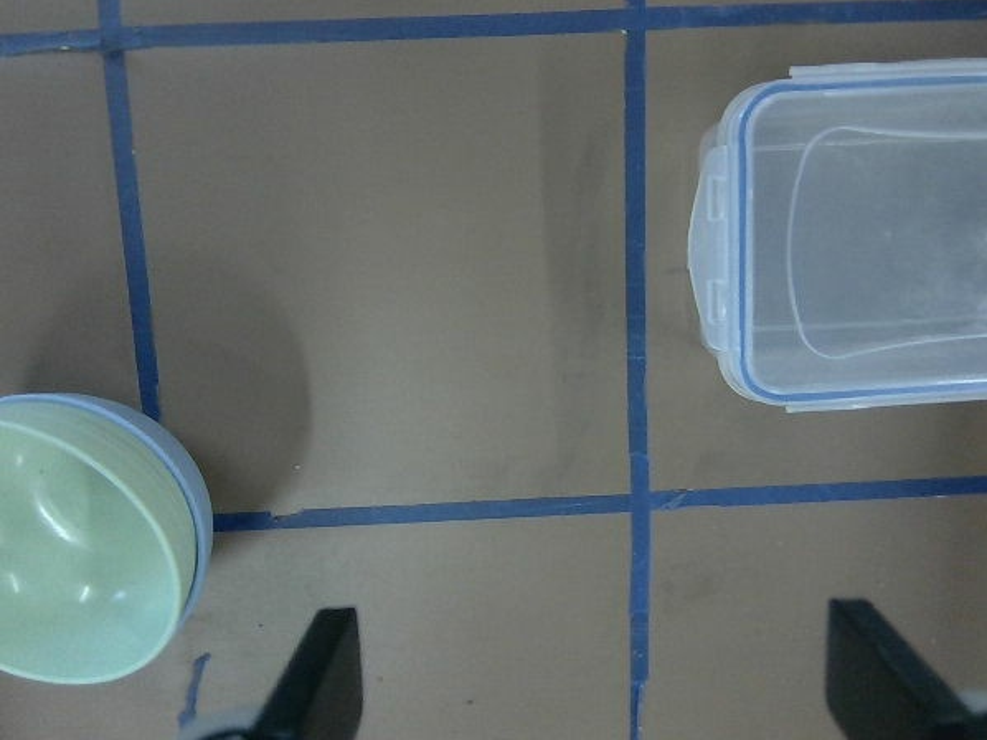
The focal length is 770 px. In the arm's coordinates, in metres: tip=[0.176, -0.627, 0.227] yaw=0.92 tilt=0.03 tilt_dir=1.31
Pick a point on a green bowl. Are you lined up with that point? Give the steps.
Green bowl: pixel (96, 524)
Spot straight below the gripper: (542, 411)
Gap right in the picture ≈ -0.228 m
Gap up in the picture ≈ -0.052 m
Picture right, in the arm's axes = (cos(yaw), sin(yaw)) = (cos(0.92), sin(0.92)) = (0.606, 0.796)
Picture up, in the arm's axes = (-sin(yaw), cos(yaw)) = (-0.796, 0.606)
Move = gap right × picture right + gap up × picture up = -0.228 × (0.606, 0.796) + (-0.052) × (-0.796, 0.606) = (-0.097, -0.213) m
Target = tip + move = (0.176, -0.627) + (-0.097, -0.213) = (0.079, -0.840) m
Length of the move = √((-0.097)² + (-0.213)²) = 0.234 m
Lined up (within 0.02 m)? 0.234 ≥ 0.02, so no
